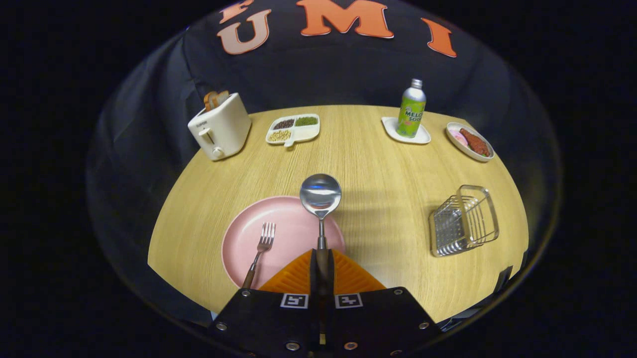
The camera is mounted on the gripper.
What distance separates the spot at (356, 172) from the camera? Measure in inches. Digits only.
13.6
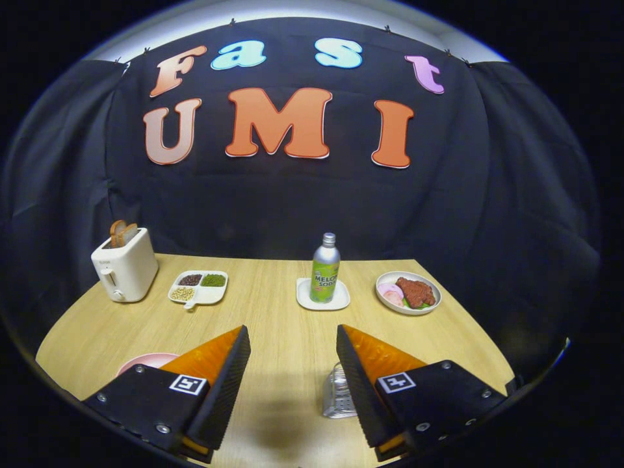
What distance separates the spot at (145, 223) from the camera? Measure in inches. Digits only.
31.0
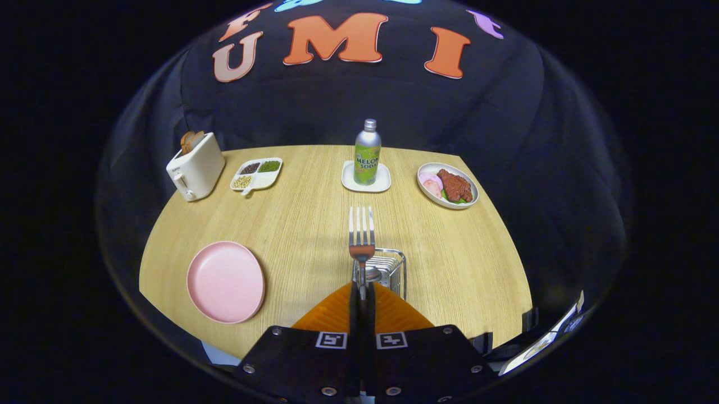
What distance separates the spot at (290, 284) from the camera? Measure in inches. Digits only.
11.7
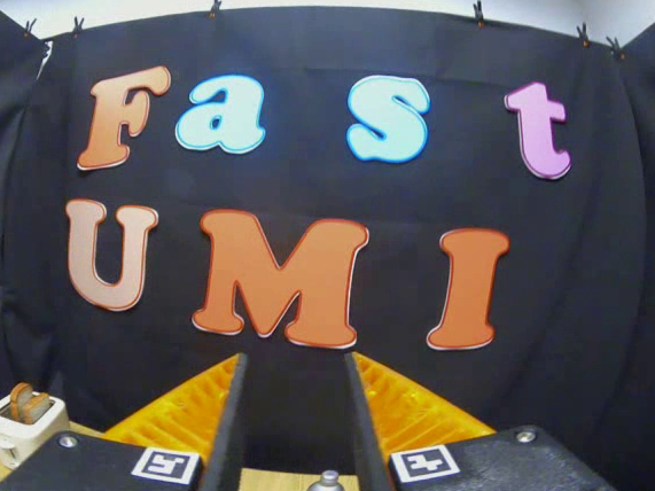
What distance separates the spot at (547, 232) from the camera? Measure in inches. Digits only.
30.9
